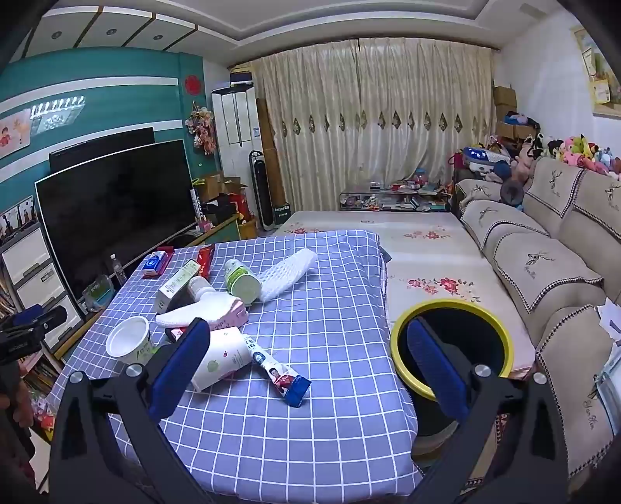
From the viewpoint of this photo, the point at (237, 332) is 28 centimetres away.
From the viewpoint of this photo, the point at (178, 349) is 7 centimetres away.
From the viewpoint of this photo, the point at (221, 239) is 213 centimetres away.
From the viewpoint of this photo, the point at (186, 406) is 23 centimetres away.
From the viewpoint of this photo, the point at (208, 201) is 212 centimetres away.
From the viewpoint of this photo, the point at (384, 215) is 233 centimetres away.
